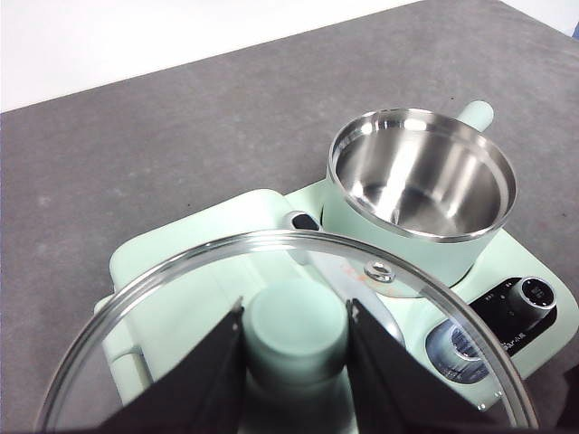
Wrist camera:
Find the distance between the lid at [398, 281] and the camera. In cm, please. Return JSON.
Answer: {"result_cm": 18.5}
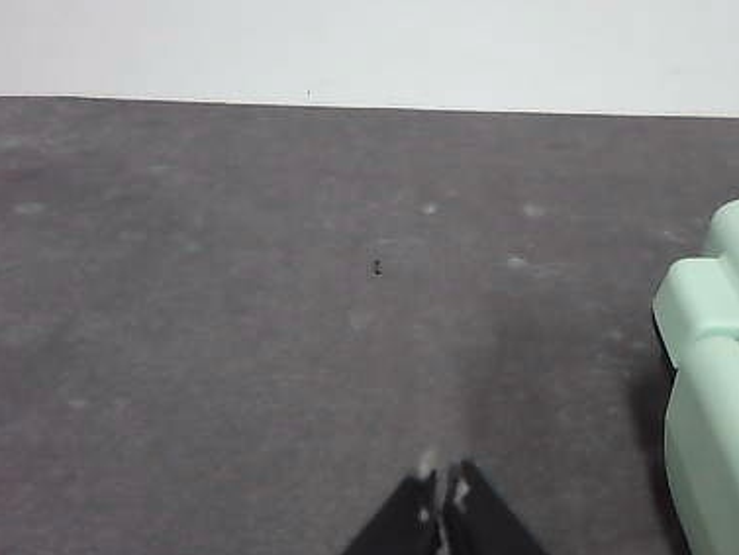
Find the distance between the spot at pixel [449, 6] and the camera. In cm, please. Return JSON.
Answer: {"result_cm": 67.8}
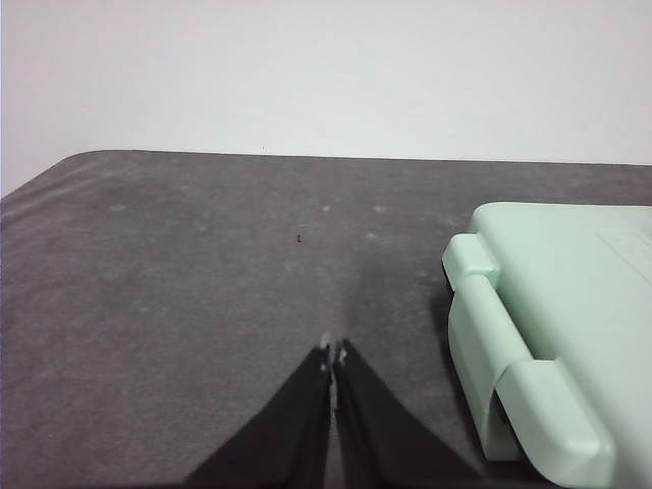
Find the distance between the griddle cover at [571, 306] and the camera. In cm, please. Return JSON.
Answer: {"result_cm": 23.1}
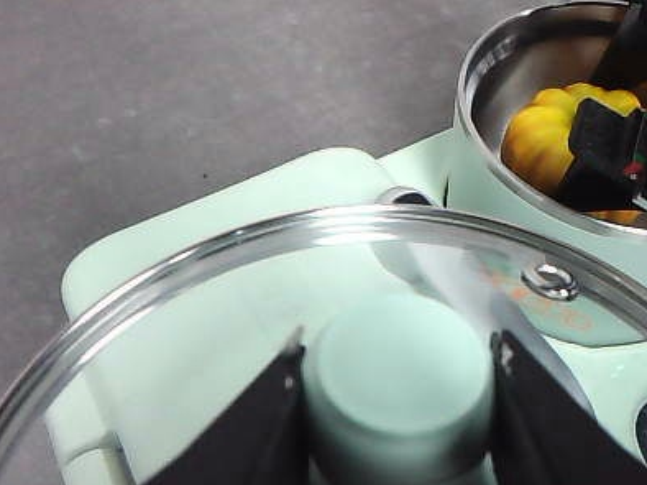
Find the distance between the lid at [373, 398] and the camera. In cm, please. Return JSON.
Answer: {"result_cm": 10.4}
